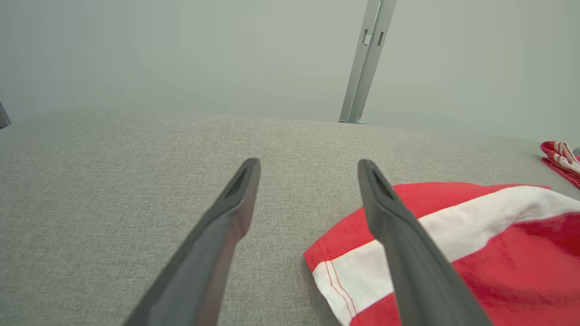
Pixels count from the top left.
Point (454, 99) is at a depth of 0.750 meters.
Checking point (384, 128) against point (207, 132), the one with less depth is point (207, 132).
The distance from the camera to point (118, 132) comes out to 0.327 meters.
The image puts point (96, 8) at a depth of 0.550 meters.
The scene depth at point (65, 177) is 0.248 meters.
In camera coordinates, point (273, 139) has a depth of 0.354 meters.
The straight-line distance between point (96, 8) and point (207, 132) is 0.511 meters.
